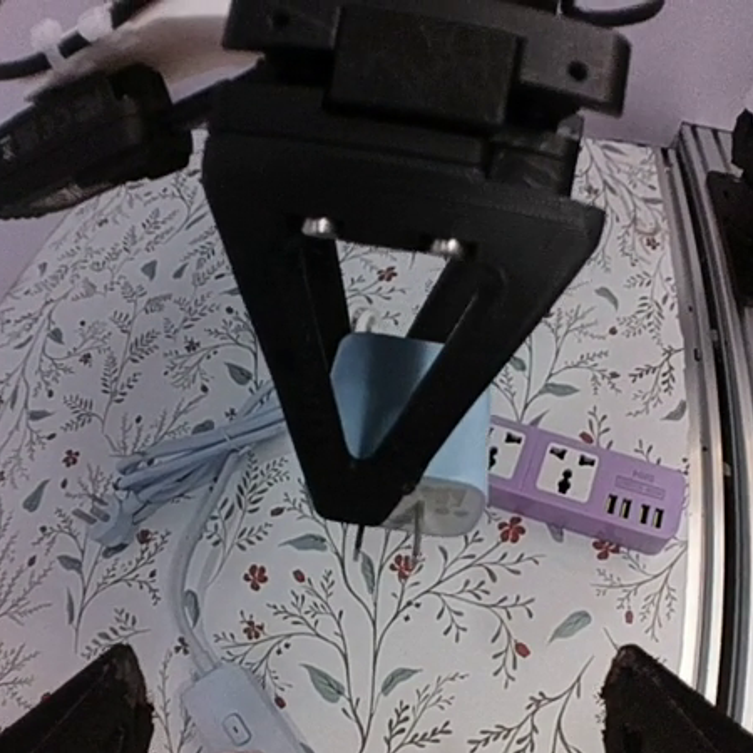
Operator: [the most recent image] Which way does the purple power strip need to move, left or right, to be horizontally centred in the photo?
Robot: left
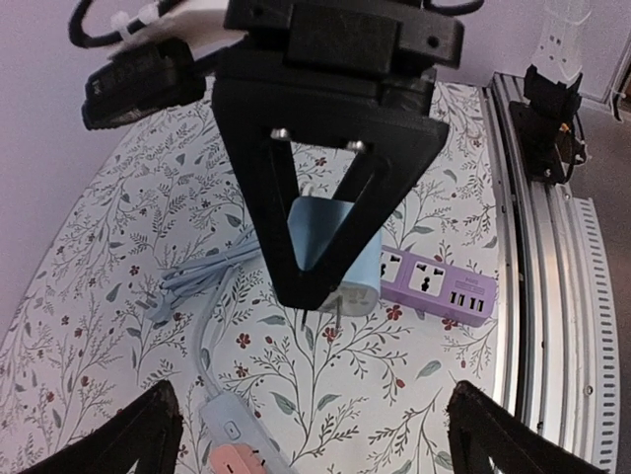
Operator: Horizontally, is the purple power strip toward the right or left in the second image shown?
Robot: right
